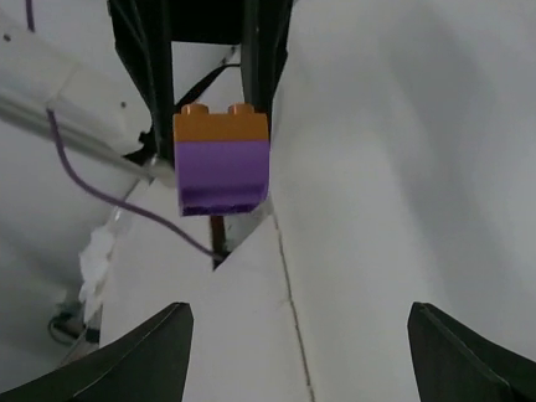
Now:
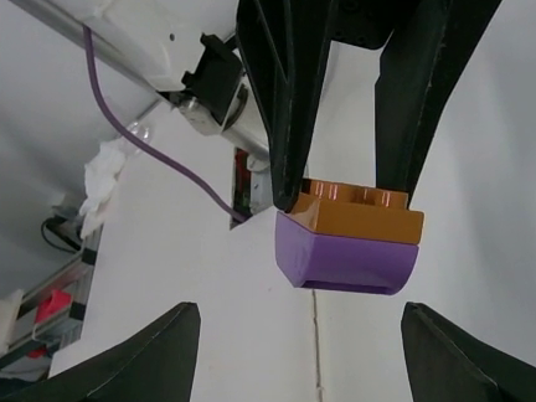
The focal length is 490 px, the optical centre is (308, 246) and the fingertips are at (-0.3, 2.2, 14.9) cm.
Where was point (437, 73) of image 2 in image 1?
[261, 19]
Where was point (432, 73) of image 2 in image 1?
[257, 21]
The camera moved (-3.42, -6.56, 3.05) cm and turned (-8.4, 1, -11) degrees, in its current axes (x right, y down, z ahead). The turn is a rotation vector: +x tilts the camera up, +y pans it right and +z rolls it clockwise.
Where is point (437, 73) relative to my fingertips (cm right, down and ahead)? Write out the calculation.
In image 1: (261, 19)
Lens distortion: small
With the camera's turn undone = (261, 19) rotated by (8.4, -1, 11) degrees = (303, -82)
Disparity in y = -82 − 73 = -155 px
Pixels from centre = -82 − 246 = -328 px
Depth = (focal length × move down − pixels from centre × move ahead) ÷ disparity = (490 × (-6.56) − (-328) × 3.05) ÷ (-155) = (-3214.4 − (-1000.4)) ÷ (-155) = -2214 ÷ (-155) = 14.3 cm
Right of the camera = (x − centre x) × depth ÷ focal length = (437 − 308) × 14.3 ÷ 490 = 3.8 cm
Down from the camera = (y − centre y) × depth ÷ focal length = (73 − 246) × 14.3 ÷ 490 = -5.0 cm
From the fingertips = (right, down, depth) − fingertips = (3.8, -5.0, 14.3) − (-0.3, 2.2, 14.9) = (4.1, -7.2, -0.6) cm
Between the fingers? no
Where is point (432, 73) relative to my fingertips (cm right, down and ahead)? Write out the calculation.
In image 1: (257, 21)
Lens distortion: small
With the camera's turn undone = (257, 21) rotated by (8.4, -1, 11) degrees = (299, -80)
Disparity in y = -80 − 73 = -153 px
Pixels from centre = -80 − 246 = -326 px
Depth = (focal length × move down − pixels from centre × move ahead) ÷ disparity = (490 × (-6.56) − (-326) × 3.05) ÷ (-153) = (-3214.4 − (-994.3)) ÷ (-153) = -2220.1 ÷ (-153) = 14.5 cm
Right of the camera = (x − centre x) × depth ÷ focal length = (432 − 308) × 14.5 ÷ 490 = 3.7 cm
Down from the camera = (y − centre y) × depth ÷ focal length = (73 − 246) × 14.5 ÷ 490 = -5.1 cm
From the fingertips = (right, down, depth) − fingertips = (3.7, -5.1, 14.5) − (-0.3, 2.2, 14.9) = (4.0, -7.3, -0.4) cm
Between the fingers? no
